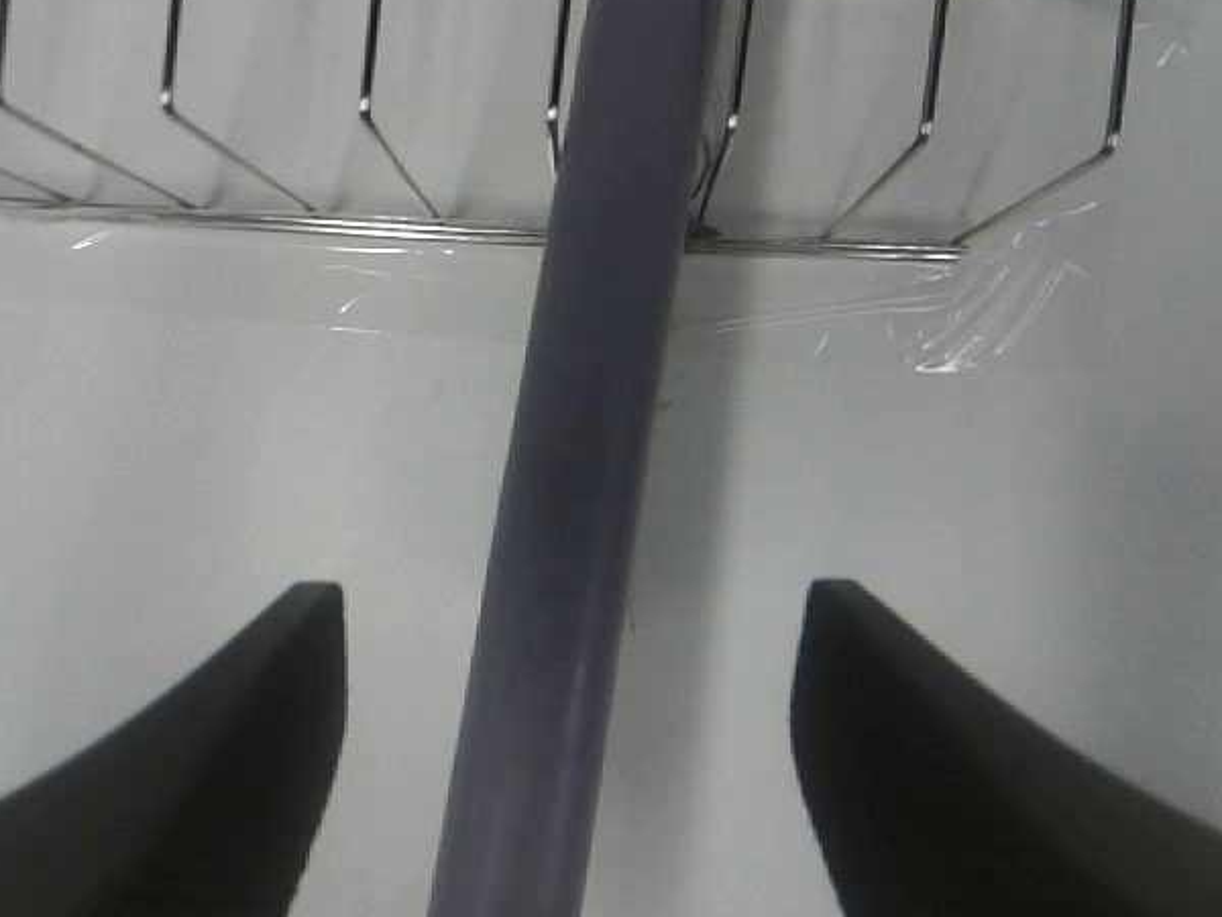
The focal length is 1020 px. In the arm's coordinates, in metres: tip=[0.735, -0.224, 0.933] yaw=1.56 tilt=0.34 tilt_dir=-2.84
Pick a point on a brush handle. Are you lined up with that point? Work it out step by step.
Brush handle: pixel (581, 451)
Spot straight below the gripper: (606, 532)
Offset right in the picture ≈ -0.005 m
Offset up in the picture ≈ 0.016 m
Picture right, in the arm's axes = (cos(yaw), sin(yaw)) = (cos(1.56), sin(1.56)) = (0.011, 1.000)
Picture up, in the arm's axes = (-sin(yaw), cos(yaw)) = (-1.000, 0.011)
Move = offset right · picture right + offset up · picture up = -0.005 · (0.011, 1.000) + 0.016 · (-1.000, 0.011) = (-0.016, -0.005) m
New position = tip + move = (0.735, -0.224) + (-0.016, -0.005) = (0.719, -0.229) m
Distance to move = √((-0.016)² + (-0.005)²) = 0.017 m
Lined up (within 0.02 m)? 0.017 < 0.02, so yes
